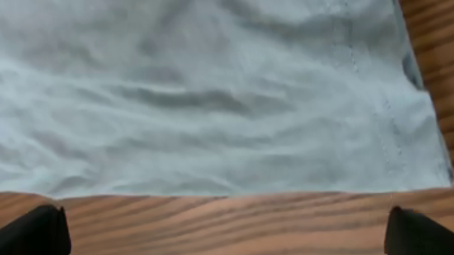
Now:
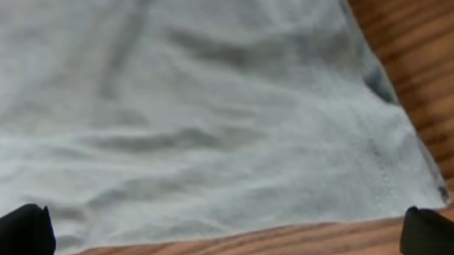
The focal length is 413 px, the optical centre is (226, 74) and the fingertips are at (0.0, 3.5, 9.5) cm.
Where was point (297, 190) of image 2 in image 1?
[313, 160]
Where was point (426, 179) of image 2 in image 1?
[438, 160]
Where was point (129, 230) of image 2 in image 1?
[139, 182]
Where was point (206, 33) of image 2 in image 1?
[258, 4]
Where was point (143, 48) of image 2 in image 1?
[194, 9]
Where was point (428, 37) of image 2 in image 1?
out of view
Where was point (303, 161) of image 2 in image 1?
[325, 133]
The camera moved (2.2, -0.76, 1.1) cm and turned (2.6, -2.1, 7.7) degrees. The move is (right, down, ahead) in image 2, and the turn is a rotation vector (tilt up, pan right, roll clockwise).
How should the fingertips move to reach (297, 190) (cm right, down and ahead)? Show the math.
In image 1: (313, 160)
Lens distortion: small
With the camera's turn undone = (313, 160) rotated by (-2.6, 2.1, -7.7) degrees = (342, 167)
Disparity in x = 342 - 297 = 45 px
Pixels from centre = 342 - 226 = 116 px
Depth = (focal length * move right - pixels from centre * move ahead) / disparity = (413 * 2.2 - 116 * 1.1) / 45 = (908.6 - 127.6) / 45 = 781 / 45 = 17.4 cm
Right of the camera = (x - centre x) * depth / focal length = (297 - 226) * 17.4 / 413 = 3.0 cm
Down from the camera = (y - centre y) * depth / focal length = (190 - 74) * 17.4 / 413 = 4.9 cm
Offset = (right, down, depth) - fingertips = (3.0, 4.9, 17.4) - (0.0, 3.5, 9.5) = (3.0, 1.4, 7.9) cm
Is that point where the fingertips would close? no
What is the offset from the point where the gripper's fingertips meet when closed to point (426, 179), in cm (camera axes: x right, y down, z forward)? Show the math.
In image 1: (438, 160)
Lens distortion: small
With the camera's turn undone = (438, 160) rotated by (-2.6, 2.1, -7.7) degrees = (471, 150)
Disparity in x = 471 - 426 = 45 px
Pixels from centre = 471 - 226 = 245 px
Depth = (focal length * move right - pixels from centre * move ahead) / disparity = (413 * 2.2 - 245 * 1.1) / 45 = (908.6 - 269.5) / 45 = 639.1 / 45 = 14.2 cm
Right of the camera = (x - centre x) * depth / focal length = (426 - 226) * 14.2 / 413 = 6.9 cm
Down from the camera = (y - centre y) * depth / focal length = (179 - 74) * 14.2 / 413 = 3.6 cm
Offset = (right, down, depth) - fingertips = (6.9, 3.6, 14.2) - (0.0, 3.5, 9.5) = (6.9, 0.1, 4.7) cm
Is that point where the fingertips would close? no
